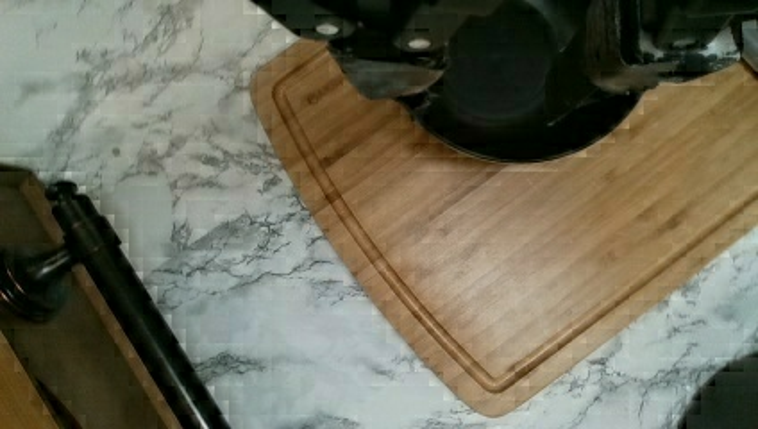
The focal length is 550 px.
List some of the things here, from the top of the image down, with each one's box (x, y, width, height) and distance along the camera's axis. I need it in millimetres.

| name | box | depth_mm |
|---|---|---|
| wooden cutting board | [252, 41, 506, 375] | 379 |
| black metal handle | [46, 182, 183, 247] | 311 |

